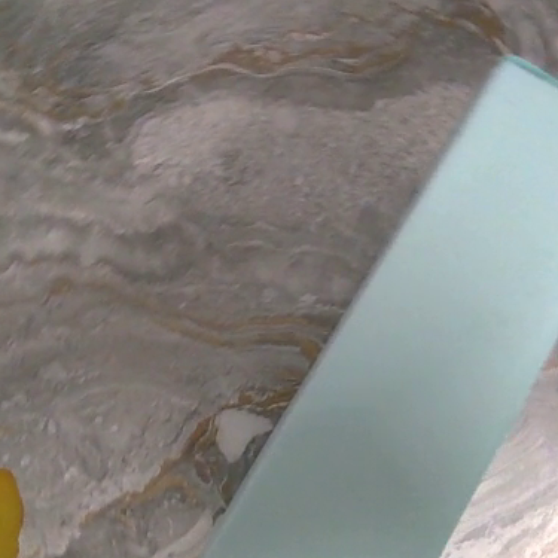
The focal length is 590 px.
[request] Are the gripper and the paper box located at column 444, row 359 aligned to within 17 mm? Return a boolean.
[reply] false
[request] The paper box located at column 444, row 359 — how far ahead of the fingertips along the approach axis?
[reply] 40 mm
